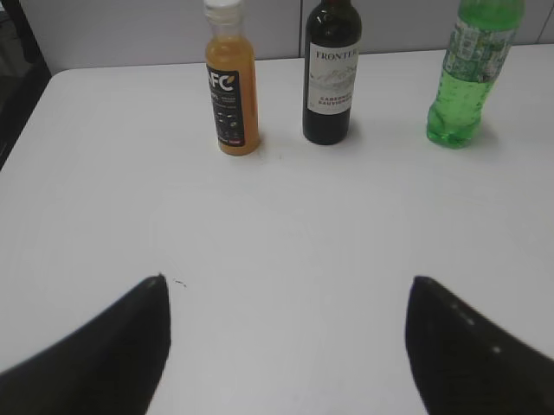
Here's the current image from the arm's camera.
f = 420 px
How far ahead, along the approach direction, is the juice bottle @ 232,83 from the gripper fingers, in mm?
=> ~367 mm
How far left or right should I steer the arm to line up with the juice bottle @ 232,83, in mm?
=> Left 55 mm
